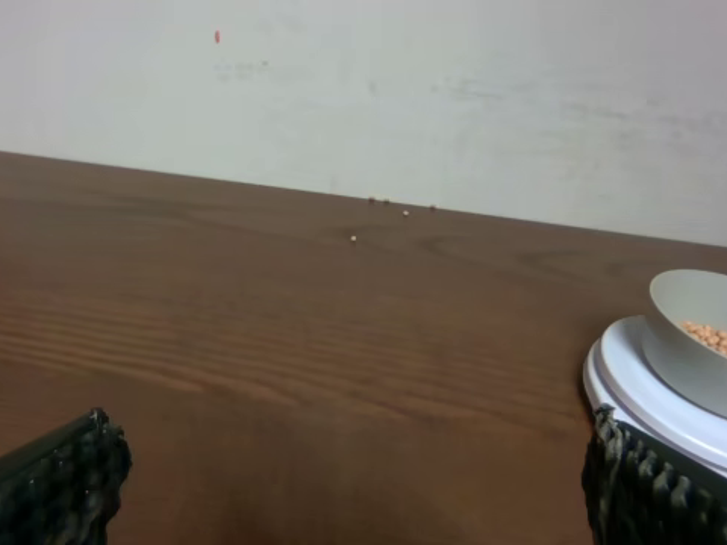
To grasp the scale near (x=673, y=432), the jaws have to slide right.
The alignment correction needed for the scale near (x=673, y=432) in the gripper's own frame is 18 cm right and 14 cm down.
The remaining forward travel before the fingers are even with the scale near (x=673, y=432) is 14 cm.
